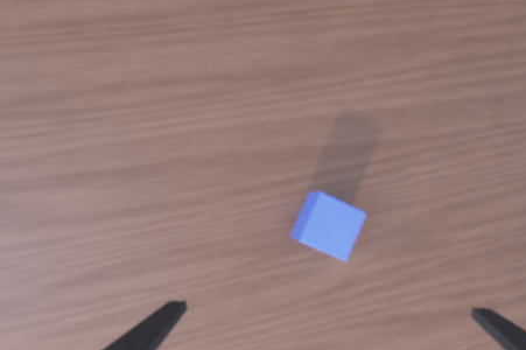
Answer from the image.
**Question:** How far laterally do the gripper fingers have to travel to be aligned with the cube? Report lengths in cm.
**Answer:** 0.8 cm right, more or less.

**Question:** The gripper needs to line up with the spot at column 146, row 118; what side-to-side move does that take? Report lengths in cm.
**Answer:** 13.0 cm left to line up with the spot at column 146, row 118.

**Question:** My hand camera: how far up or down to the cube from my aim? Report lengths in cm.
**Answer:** That's 0.6 cm up, gripper frame.

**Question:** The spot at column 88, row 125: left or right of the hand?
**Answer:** The spot at column 88, row 125? left.

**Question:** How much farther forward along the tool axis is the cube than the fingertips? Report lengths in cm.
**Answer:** Around 12.0 cm forward.

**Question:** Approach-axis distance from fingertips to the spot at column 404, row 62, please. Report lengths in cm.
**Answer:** 19.6 cm in the pointing direction.

